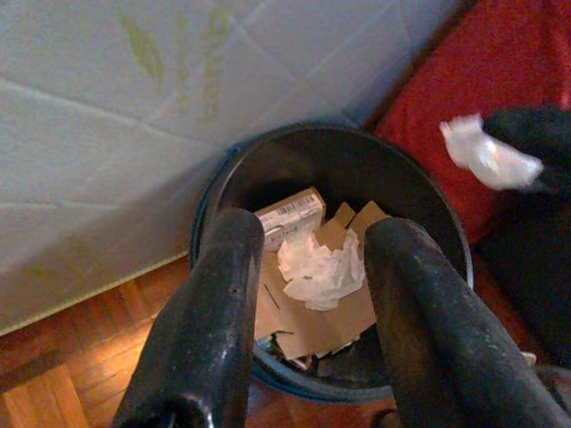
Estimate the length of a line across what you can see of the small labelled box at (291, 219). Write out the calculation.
Physical span ~ 4.8 cm
Edge pixels: (283, 199), (297, 231)
Span in pixels = sqrt((297 - 283)**2 + (231 - 199)**2) = 35 px
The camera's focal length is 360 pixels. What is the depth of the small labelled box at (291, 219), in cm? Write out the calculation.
Distance from the camera = focal length * physical span / span in pixels = 360 * 4.8 / 35 = 49.4 cm
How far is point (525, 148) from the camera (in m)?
0.209
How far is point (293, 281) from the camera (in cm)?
46.9
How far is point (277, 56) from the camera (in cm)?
28.4
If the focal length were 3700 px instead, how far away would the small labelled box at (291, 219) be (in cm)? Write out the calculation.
Distance from the camera = focal length * physical span / span in pixels = 3700 * 4.8 / 35 = 507.4 cm
